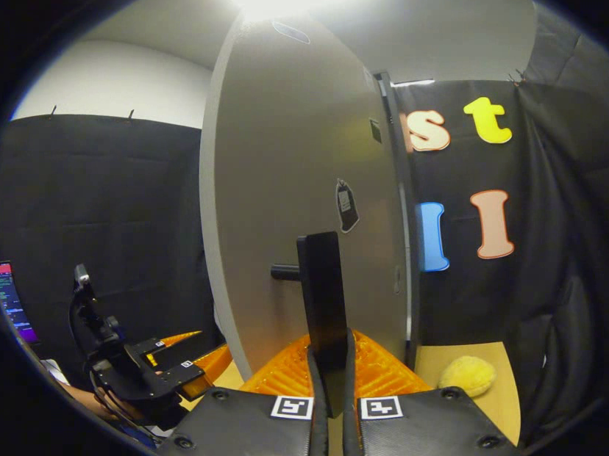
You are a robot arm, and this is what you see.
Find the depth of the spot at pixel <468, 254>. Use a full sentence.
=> The spot at pixel <468, 254> has a depth from the camera of 69.7 cm.
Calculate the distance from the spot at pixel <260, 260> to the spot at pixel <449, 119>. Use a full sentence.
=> The real-world distance between the spot at pixel <260, 260> and the spot at pixel <449, 119> is approximately 98.6 cm.
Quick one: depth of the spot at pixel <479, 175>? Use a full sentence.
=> In this image, the depth of the spot at pixel <479, 175> is roughly 66.8 cm.
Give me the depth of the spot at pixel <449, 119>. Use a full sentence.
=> The spot at pixel <449, 119> has a depth from the camera of 71.4 cm.
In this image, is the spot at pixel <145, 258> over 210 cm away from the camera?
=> no
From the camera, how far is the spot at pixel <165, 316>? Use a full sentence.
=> The estimated depth of the spot at pixel <165, 316> from the camera is 112.3 cm.
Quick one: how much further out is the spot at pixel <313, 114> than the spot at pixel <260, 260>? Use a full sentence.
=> Seen from the camera, the spot at pixel <313, 114> lies further off than the spot at pixel <260, 260> by about 5.4 cm.
